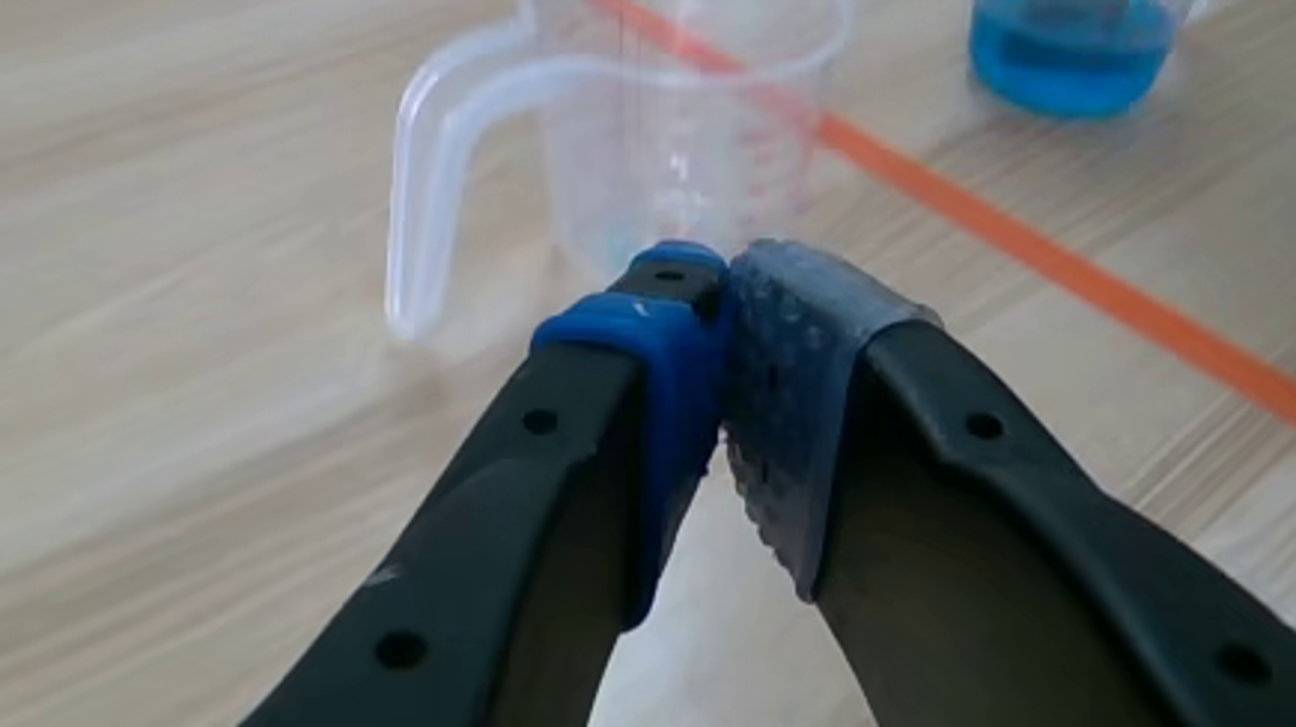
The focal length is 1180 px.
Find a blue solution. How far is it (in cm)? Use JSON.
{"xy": [1065, 67], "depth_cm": 45.7}
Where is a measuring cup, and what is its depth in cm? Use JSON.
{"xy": [713, 126], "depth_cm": 31.3}
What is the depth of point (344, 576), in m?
0.28
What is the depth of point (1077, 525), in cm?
7.1
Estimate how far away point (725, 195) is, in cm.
33.3
